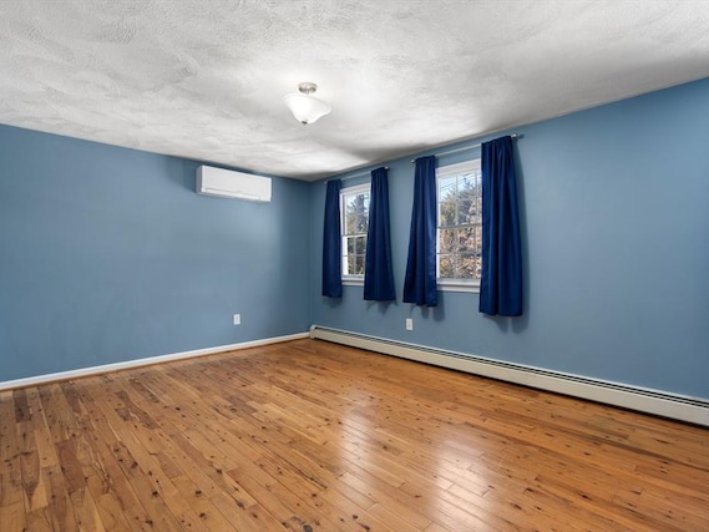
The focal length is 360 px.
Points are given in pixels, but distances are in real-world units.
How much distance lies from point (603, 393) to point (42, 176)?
529 cm

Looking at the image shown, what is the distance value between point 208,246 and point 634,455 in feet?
14.6

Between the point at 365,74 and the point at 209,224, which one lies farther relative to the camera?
the point at 209,224

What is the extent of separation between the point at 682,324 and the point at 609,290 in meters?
0.48

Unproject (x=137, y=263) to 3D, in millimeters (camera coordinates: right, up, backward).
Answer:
(-2386, 28, -3980)

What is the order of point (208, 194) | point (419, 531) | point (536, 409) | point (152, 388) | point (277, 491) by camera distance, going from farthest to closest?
point (208, 194), point (152, 388), point (536, 409), point (277, 491), point (419, 531)

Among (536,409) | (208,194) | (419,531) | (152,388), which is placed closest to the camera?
(419,531)

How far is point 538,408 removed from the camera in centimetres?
275

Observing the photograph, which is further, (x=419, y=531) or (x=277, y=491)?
(x=277, y=491)

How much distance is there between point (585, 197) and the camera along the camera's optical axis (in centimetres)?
297

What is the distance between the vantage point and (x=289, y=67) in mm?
2327

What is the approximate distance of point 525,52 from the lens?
216cm

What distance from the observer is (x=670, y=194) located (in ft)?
8.38

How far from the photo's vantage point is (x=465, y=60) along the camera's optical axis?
7.36ft

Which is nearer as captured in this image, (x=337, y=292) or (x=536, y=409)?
(x=536, y=409)

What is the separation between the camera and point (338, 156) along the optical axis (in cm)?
427

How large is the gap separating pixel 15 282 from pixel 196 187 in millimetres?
1925

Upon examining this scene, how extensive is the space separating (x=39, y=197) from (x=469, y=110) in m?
4.01

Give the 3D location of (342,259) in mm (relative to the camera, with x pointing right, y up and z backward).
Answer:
(-179, 91, -5195)

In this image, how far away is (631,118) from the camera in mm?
2726

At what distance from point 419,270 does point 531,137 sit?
5.55 ft

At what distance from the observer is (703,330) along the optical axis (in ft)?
7.98

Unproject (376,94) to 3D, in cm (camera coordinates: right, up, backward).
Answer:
(17, 130, -269)
